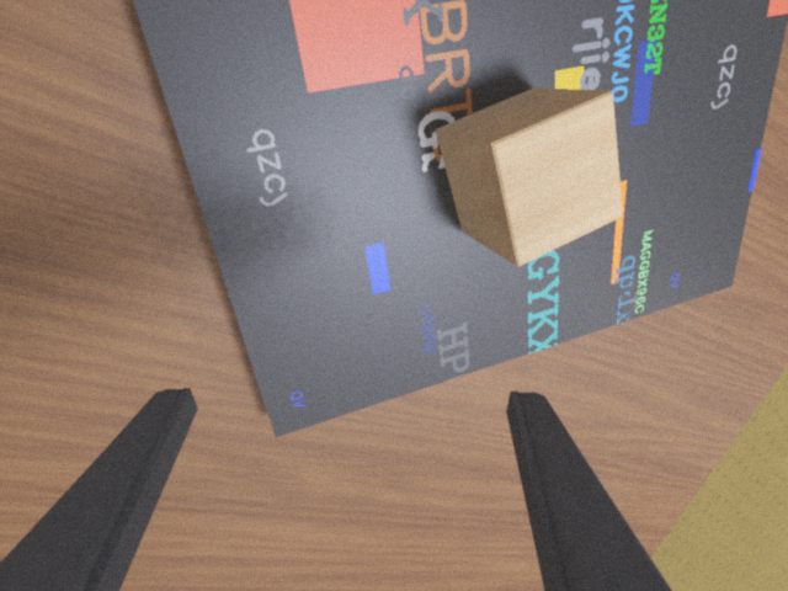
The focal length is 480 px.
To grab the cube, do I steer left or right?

right

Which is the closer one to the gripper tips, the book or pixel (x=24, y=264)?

book

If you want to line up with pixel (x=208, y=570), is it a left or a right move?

left

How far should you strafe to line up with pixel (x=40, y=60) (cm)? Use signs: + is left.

8.6

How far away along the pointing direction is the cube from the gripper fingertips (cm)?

6.2

